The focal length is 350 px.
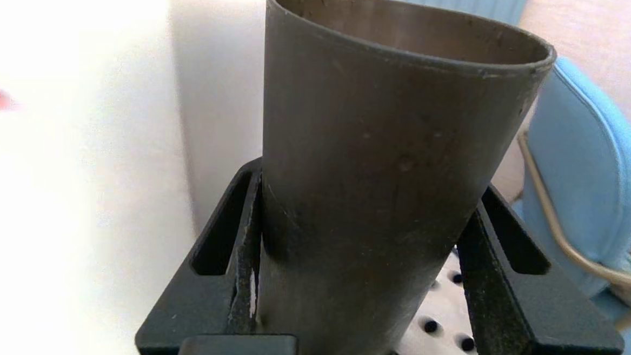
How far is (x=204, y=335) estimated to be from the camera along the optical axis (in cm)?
7.6

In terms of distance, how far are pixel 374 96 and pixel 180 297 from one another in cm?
6.9

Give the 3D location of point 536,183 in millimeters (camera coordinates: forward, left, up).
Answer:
(710, -454, -12)

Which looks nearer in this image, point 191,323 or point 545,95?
point 191,323

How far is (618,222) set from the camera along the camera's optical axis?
0.481 metres

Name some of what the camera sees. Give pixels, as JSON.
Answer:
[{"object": "cup", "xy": [386, 147]}]

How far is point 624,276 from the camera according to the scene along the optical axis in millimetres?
506

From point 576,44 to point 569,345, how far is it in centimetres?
106.7

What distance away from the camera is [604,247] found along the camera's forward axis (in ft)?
1.672

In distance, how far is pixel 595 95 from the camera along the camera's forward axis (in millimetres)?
539

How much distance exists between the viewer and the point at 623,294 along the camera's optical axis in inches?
21.50

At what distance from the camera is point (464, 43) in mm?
118

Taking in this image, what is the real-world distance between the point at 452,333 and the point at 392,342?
2.9 cm

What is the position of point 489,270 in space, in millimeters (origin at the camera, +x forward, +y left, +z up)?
(101, -51, -27)

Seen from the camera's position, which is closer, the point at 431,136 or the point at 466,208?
the point at 431,136

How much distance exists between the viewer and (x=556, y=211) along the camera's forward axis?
2.031ft

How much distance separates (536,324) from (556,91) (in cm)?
71.9

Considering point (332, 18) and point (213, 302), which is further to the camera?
point (332, 18)
